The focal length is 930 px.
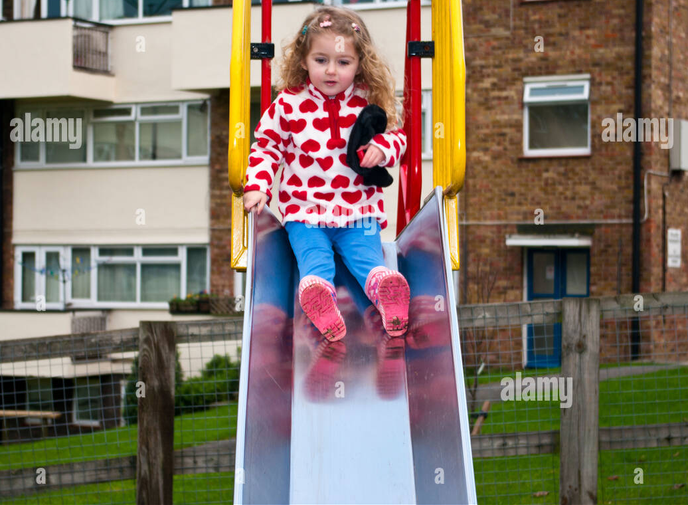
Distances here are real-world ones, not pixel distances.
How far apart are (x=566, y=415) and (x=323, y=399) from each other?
1727 mm

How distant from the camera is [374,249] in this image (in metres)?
4.14

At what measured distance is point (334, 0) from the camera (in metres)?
15.7

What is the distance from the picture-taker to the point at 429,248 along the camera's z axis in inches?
160

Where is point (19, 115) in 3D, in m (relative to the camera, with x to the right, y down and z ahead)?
(-6.23, -2.63, 17.86)

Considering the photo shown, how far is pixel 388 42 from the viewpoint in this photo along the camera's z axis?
48.4ft

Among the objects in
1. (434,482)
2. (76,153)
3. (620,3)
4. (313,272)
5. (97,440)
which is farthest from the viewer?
(76,153)

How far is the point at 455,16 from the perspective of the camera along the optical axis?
4192mm

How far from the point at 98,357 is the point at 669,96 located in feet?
41.4

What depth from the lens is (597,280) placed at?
15.0m

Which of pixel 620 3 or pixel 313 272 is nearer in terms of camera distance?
pixel 313 272

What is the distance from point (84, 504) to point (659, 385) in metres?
4.44

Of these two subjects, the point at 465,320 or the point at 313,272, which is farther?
the point at 465,320

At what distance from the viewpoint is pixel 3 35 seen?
1634cm

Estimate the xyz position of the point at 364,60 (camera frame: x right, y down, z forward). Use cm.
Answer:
(10, -90, 436)

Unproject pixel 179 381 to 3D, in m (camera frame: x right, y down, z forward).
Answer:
(-0.98, 0.77, 5.57)

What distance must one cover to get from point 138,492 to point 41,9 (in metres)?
14.7

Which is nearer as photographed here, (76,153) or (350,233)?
(350,233)

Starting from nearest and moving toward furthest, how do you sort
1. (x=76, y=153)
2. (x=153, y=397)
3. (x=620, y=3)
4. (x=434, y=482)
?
1. (x=434, y=482)
2. (x=153, y=397)
3. (x=620, y=3)
4. (x=76, y=153)

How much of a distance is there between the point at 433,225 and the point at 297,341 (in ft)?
2.66

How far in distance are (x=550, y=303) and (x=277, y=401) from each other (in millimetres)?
1936

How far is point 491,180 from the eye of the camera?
49.9 feet

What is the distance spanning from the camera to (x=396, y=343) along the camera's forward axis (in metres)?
3.79
